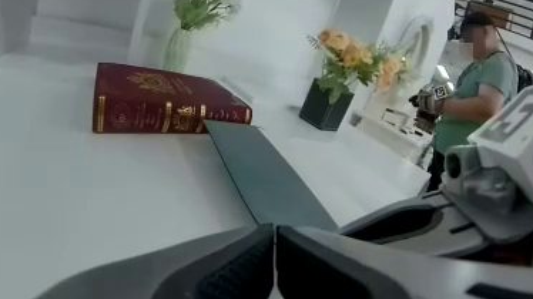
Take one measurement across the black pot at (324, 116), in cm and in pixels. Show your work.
Real size ≈ 11.2 cm
Opposite edges: (305, 98), (343, 114)
Apparent size = √((343 − 305)² + (114 − 98)²) = 41 px
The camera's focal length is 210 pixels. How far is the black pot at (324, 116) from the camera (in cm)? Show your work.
Depth = focal length × real size / apparent size = 210 × 11.2 / 41 = 57.4 cm
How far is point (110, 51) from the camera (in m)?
0.470
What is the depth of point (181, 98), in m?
0.276
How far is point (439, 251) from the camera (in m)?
0.081
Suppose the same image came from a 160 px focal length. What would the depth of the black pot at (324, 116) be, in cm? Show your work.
Depth = focal length × real size / apparent size = 160 × 11.2 / 41 = 43.7 cm
